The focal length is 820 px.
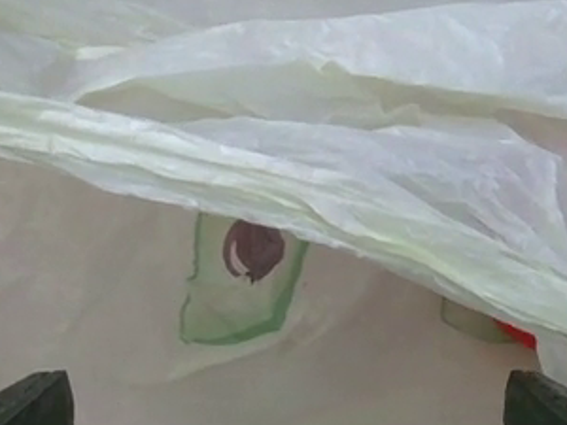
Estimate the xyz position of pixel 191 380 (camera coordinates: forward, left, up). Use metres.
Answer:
(0.249, 0.028, -0.051)

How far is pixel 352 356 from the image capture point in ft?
0.81

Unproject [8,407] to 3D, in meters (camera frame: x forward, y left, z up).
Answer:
(0.118, 0.040, -0.028)

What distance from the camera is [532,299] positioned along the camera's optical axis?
146mm

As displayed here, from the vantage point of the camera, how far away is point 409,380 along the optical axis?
0.24 meters

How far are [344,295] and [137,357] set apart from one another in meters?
0.07

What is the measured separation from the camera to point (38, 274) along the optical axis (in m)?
0.25

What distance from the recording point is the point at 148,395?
0.820ft

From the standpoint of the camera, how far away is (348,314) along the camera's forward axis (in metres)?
0.25

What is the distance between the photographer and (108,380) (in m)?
0.25

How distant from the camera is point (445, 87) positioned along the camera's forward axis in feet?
0.67

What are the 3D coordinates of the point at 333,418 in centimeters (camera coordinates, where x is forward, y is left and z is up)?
(24.3, -1.5, -6.2)

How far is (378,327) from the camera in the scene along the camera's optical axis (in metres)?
0.25

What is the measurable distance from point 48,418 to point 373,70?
11.7cm
